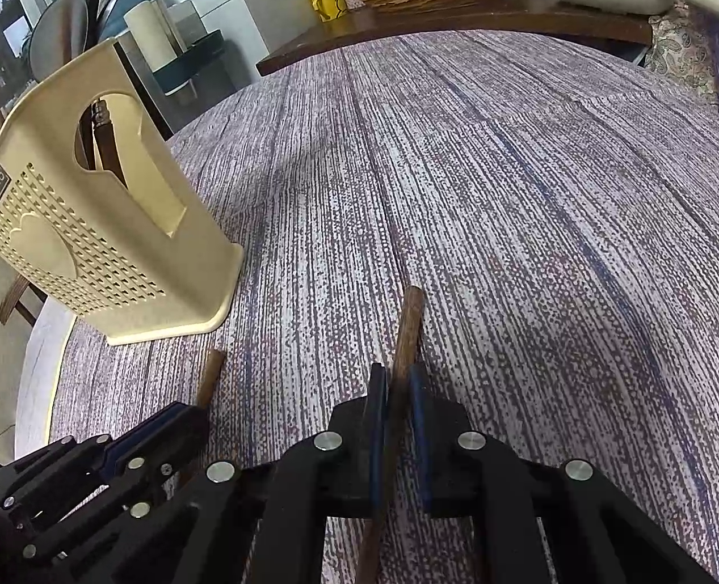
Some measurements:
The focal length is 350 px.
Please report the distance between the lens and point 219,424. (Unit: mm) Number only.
148
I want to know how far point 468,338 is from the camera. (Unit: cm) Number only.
13.1
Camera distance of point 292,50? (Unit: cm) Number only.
59.9
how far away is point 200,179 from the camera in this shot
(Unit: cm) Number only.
31.1
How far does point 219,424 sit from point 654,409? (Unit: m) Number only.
0.183
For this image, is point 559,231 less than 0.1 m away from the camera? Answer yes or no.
No
